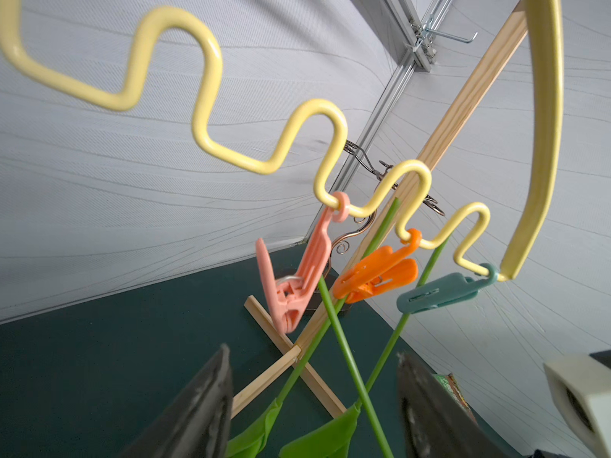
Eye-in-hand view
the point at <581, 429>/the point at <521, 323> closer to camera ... the point at <581, 429>
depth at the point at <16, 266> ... 32.4 cm
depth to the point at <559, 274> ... 50.8 cm
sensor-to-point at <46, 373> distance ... 31.5 cm
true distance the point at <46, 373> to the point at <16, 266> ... 12.4 cm
